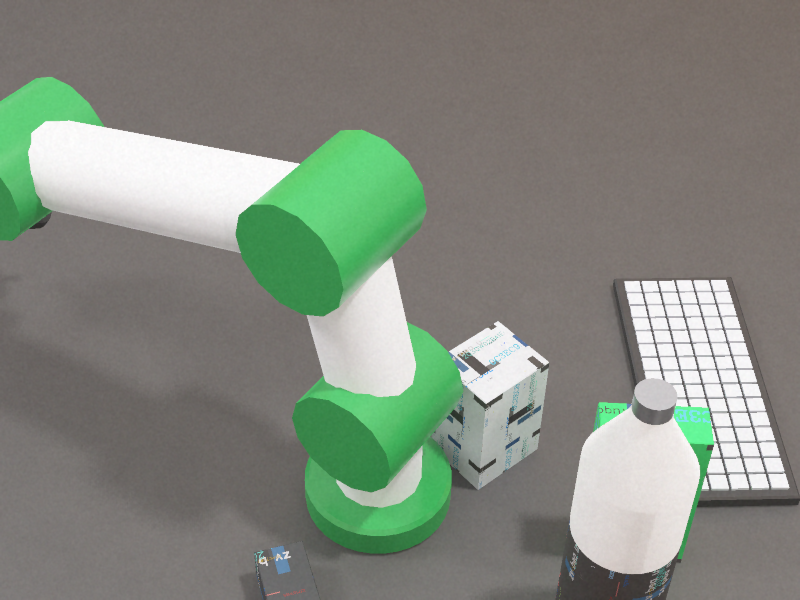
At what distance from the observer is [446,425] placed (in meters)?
1.24

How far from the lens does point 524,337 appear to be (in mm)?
1390

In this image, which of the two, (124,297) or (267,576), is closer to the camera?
(267,576)

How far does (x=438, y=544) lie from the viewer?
1.20m

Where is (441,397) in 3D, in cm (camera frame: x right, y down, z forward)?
(3.6, 8.4, 113.1)

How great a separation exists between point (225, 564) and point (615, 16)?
1022 mm

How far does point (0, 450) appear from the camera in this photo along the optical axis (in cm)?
127.1

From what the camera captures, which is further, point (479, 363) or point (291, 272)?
point (479, 363)

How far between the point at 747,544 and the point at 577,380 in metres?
0.24

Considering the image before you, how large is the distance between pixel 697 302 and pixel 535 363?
30.0 cm

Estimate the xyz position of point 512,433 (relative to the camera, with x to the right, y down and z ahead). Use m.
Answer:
(0.105, 0.124, 1.225)

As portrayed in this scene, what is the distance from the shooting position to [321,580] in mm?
1171

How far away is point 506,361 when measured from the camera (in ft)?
3.92

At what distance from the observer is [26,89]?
1.16 meters

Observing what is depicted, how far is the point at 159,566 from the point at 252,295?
35.4cm

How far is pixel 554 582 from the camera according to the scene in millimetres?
1173

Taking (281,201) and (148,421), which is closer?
(281,201)
